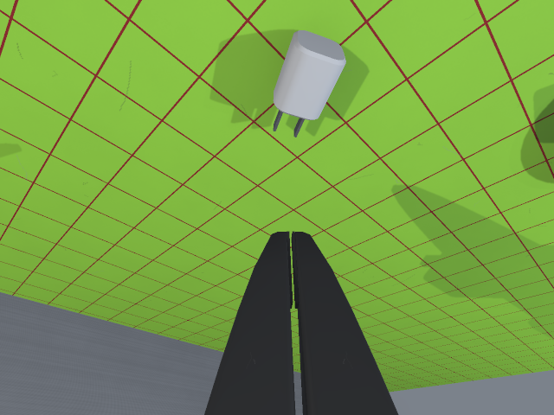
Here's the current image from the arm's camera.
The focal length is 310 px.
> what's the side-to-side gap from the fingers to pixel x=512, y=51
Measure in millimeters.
Right 115 mm.
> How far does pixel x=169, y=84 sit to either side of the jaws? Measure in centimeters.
Left 6.4 cm.
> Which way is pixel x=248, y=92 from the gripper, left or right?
Left.
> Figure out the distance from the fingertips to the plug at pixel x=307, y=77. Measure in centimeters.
Approximately 7.5 cm.
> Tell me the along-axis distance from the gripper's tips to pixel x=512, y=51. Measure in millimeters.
Approximately 91 mm.
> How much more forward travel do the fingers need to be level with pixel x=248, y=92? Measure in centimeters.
Approximately 9.5 cm.
